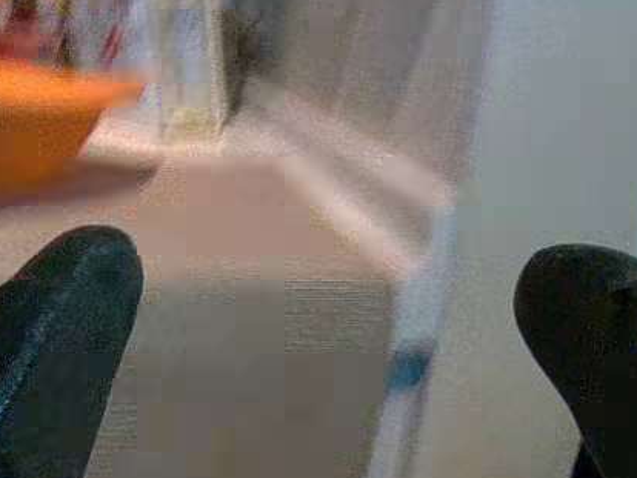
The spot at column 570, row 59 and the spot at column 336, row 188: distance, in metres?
About 0.163 m.
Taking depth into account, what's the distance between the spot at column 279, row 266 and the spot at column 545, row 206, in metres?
That's roughly 0.118 m.
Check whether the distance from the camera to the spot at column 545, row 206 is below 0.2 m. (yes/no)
No.
